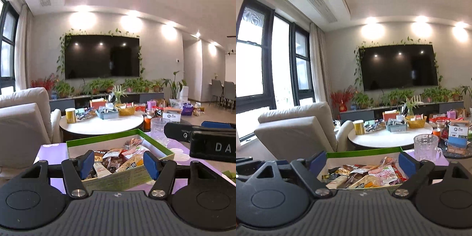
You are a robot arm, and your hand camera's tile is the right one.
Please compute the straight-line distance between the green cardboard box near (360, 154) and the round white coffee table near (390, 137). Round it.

57 cm

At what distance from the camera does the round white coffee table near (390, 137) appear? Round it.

98 cm

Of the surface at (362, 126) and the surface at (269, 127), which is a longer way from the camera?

the surface at (362, 126)

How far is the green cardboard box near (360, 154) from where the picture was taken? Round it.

46 cm

